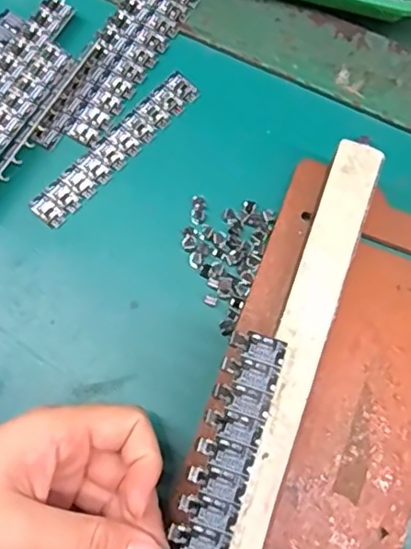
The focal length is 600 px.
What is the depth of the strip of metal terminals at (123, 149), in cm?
31.7
